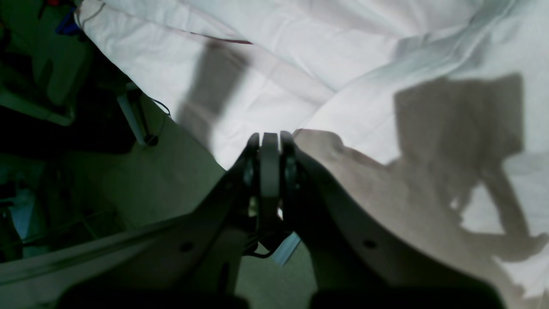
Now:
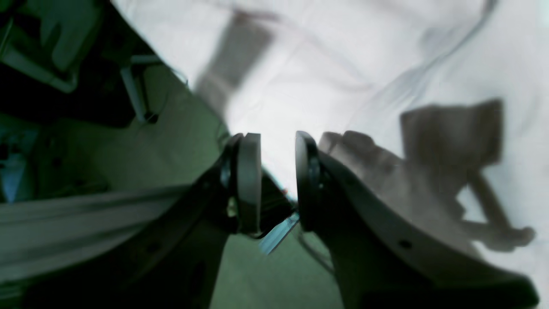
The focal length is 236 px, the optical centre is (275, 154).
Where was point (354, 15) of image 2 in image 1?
[326, 30]
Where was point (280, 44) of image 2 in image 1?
[257, 68]
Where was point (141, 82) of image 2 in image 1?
[138, 106]
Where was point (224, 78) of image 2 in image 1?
[206, 106]
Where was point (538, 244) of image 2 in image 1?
out of view
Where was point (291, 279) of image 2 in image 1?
[308, 288]
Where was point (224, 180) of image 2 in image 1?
on the gripper
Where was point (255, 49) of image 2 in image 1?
[232, 75]
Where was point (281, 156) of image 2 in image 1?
hidden
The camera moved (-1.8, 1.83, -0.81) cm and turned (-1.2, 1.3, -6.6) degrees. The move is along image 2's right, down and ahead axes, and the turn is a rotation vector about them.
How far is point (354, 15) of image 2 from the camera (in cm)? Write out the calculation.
In image 1: (326, 30)
Lens distortion: small
With the camera's turn undone = (326, 30) rotated by (1.2, -1.3, 6.6) degrees = (335, 31)
Parallax in x = 335 - 354 = -19 px
Pixels from centre = 335 - 275 = 60 px
Depth = (focal length * move right - pixels from centre * move ahead) / parallax = (236 * (-1.8) - 60 * (-0.81)) / (-19) = (-424.8 - (-48.6)) / (-19) = -376.2 / (-19) = 19.8 cm
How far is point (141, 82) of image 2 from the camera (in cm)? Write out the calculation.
In image 1: (138, 106)
Lens distortion: small
With the camera's turn undone = (138, 106) rotated by (1.2, -1.3, 6.6) degrees = (137, 84)
Parallax in x = 137 - 141 = -4 px, too small to triangulate
Estimated depth ≈ 143.3 cm
